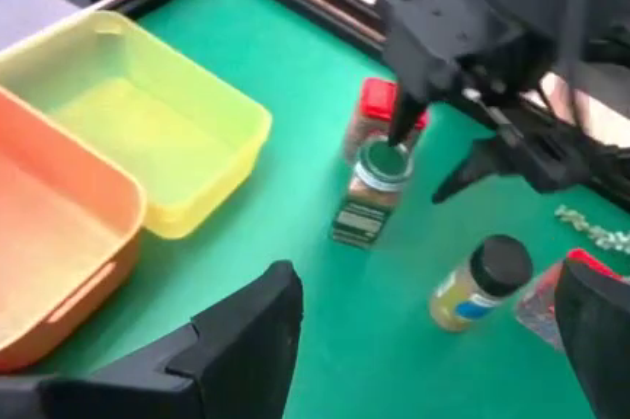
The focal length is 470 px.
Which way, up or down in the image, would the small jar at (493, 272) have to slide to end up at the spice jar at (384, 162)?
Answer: up
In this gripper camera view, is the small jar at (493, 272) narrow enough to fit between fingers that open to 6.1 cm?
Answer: yes
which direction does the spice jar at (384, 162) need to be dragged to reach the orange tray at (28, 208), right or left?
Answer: left
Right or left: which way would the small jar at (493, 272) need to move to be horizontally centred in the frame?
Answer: left
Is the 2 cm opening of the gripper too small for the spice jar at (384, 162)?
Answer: yes
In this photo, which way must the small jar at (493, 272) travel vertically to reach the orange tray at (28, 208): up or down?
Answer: up
